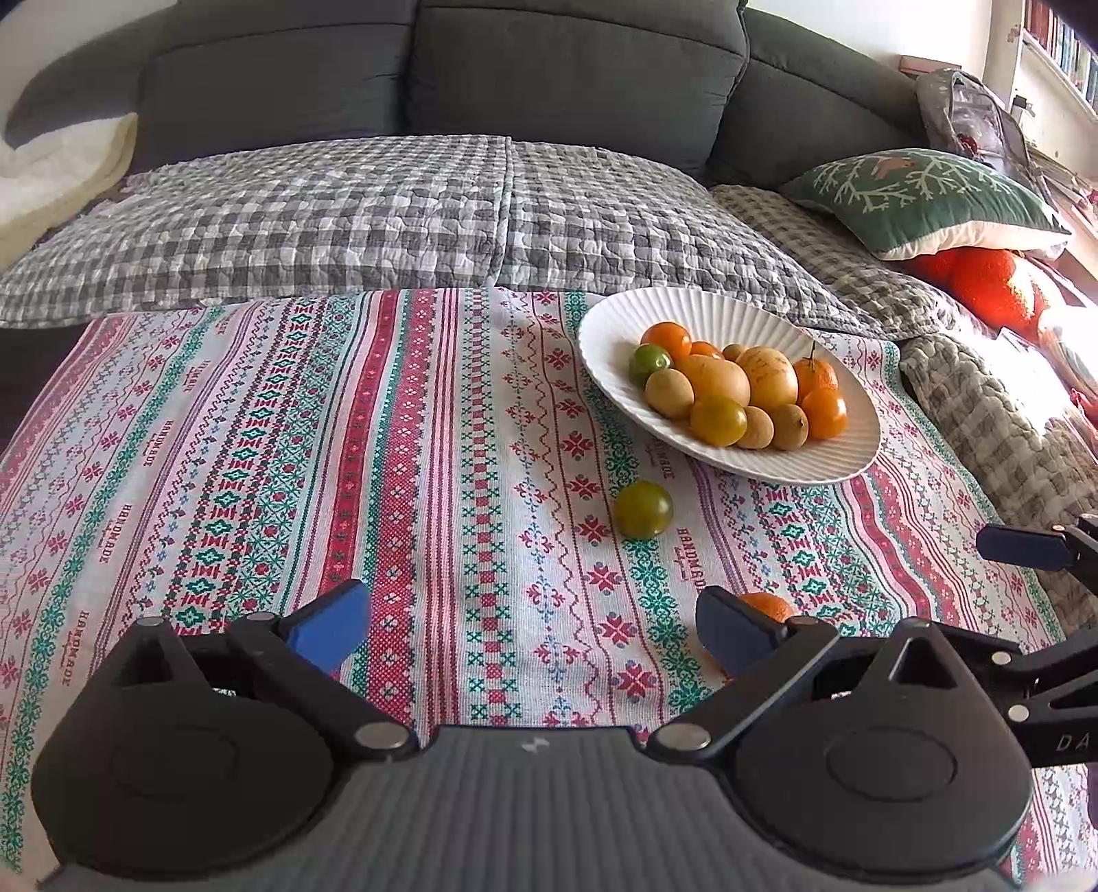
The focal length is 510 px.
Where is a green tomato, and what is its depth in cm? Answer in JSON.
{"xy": [642, 506], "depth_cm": 24.2}
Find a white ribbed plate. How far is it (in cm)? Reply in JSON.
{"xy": [611, 329], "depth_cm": 33.5}
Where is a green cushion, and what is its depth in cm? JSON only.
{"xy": [909, 202], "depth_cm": 43.5}
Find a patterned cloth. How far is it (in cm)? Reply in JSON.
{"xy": [204, 468], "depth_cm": 24.5}
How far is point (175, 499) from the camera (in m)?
0.23
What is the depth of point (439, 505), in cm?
24.3
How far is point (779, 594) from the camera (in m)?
0.23
